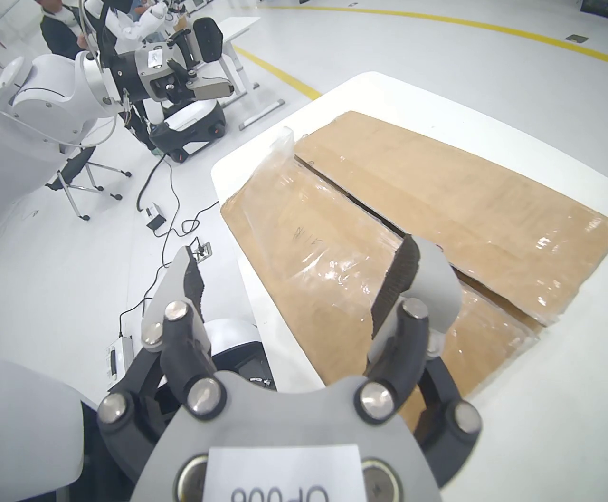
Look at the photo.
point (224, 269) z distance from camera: 128 cm
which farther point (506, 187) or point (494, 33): point (494, 33)
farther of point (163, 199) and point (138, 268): point (163, 199)
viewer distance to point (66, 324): 152 cm
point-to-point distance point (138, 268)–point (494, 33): 320 cm
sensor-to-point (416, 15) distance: 207 cm
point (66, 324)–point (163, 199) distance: 113 cm
